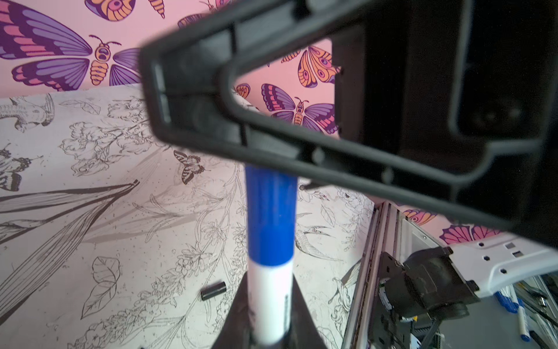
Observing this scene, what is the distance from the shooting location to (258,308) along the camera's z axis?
0.064 metres

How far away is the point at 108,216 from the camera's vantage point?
11.82 inches

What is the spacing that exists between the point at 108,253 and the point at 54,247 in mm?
60

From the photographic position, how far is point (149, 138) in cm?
42.8

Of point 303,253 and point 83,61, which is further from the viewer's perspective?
point 83,61

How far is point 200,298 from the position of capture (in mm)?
278

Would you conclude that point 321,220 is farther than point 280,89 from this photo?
No

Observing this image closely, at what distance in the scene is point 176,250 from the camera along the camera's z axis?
1.006 feet

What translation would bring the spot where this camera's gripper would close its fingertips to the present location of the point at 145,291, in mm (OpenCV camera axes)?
(-162, 99, 166)

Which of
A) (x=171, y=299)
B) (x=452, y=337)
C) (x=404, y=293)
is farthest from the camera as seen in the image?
(x=452, y=337)

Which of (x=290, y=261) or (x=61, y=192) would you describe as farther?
(x=61, y=192)

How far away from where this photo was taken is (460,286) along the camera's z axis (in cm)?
27.8

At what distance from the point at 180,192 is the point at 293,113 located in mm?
466

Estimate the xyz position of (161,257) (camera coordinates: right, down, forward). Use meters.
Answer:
(-0.159, 0.122, 0.292)

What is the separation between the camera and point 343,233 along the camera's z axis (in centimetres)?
47.1

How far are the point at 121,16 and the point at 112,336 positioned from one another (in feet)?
1.836

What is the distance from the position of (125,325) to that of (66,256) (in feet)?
0.377

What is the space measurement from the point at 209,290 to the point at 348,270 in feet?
0.928

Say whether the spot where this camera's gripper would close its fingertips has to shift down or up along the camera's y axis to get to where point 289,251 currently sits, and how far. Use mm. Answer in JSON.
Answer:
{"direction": "up", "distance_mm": 27}

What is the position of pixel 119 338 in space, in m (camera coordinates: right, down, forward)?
(-0.169, 0.181, 0.225)

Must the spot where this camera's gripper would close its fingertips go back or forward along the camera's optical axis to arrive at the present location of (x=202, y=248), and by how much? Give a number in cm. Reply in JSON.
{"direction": "forward", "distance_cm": 22.9}

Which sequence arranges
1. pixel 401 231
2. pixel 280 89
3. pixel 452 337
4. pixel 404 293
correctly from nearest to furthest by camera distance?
pixel 404 293, pixel 452 337, pixel 401 231, pixel 280 89

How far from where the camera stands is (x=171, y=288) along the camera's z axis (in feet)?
0.895

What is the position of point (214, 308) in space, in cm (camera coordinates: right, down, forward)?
(-7.5, 18.2, 27.7)

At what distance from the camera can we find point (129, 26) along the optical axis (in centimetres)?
45.7

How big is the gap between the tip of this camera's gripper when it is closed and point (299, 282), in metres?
0.296

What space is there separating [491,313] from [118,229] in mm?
823
